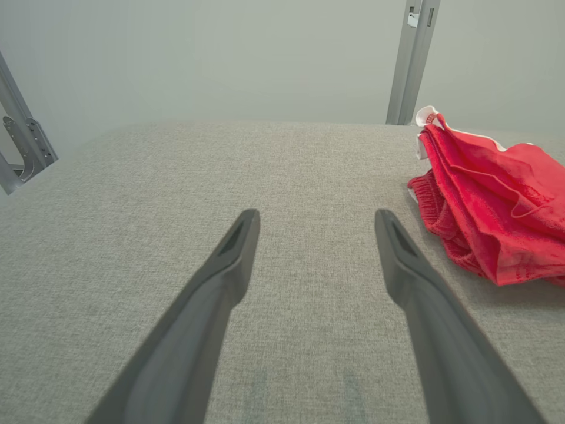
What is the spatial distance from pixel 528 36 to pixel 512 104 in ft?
0.508

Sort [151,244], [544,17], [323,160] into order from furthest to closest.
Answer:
[544,17] > [323,160] > [151,244]

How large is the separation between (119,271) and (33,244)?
0.313ft

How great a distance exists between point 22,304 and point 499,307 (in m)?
0.321

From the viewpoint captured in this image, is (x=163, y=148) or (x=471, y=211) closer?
(x=471, y=211)

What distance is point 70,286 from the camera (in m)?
0.214

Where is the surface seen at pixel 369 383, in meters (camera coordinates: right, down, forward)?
(0.047, 0.093, 0.154)

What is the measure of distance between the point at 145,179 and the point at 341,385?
26.8 centimetres

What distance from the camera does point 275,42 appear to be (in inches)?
24.94

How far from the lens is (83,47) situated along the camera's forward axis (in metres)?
0.691

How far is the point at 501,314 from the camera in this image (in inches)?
6.77

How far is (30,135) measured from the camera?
33.31 inches

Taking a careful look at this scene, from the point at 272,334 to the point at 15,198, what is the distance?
0.326 meters

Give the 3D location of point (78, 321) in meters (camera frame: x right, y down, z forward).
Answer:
(-0.130, 0.070, 0.194)

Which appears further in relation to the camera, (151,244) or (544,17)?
(544,17)

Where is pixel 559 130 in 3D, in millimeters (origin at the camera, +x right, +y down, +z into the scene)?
(730, -215, 668)

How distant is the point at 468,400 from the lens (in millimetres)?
50

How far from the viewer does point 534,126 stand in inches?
26.57

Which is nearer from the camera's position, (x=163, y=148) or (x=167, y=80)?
(x=163, y=148)

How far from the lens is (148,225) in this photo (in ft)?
0.841

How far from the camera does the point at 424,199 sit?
232 millimetres

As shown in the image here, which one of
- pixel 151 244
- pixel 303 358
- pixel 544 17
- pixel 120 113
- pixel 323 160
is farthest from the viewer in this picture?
pixel 120 113

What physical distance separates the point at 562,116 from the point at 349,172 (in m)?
0.763
